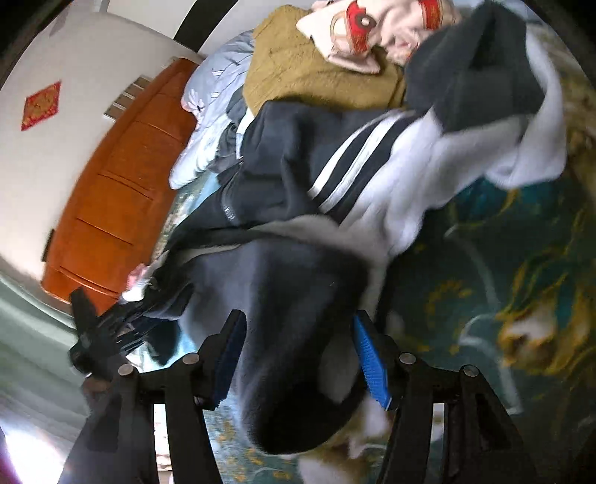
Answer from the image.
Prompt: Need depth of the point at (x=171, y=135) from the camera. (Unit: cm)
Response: About 101.4 cm.

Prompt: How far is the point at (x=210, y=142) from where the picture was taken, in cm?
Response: About 62.4 cm.

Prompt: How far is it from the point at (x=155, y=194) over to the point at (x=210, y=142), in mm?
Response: About 593 mm.

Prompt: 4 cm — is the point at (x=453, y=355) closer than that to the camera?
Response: Nope.

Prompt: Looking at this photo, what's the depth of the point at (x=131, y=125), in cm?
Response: About 86.2 cm.

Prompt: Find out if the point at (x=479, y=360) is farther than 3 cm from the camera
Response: Yep.

